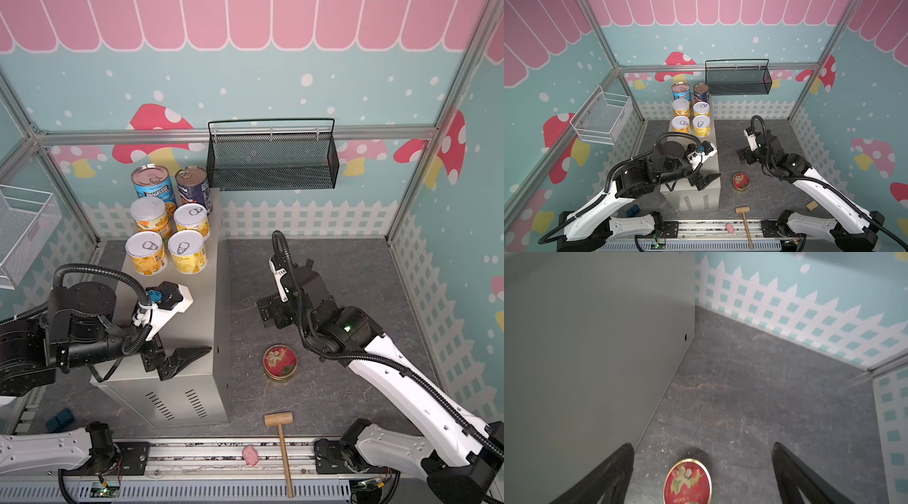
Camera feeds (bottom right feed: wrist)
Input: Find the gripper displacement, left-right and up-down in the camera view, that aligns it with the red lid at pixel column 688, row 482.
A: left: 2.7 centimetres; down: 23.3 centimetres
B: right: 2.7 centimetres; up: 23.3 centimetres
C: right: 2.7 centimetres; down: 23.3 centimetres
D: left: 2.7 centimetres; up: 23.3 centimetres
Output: A
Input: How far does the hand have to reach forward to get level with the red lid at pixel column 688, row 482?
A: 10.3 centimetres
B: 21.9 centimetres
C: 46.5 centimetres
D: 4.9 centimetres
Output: A
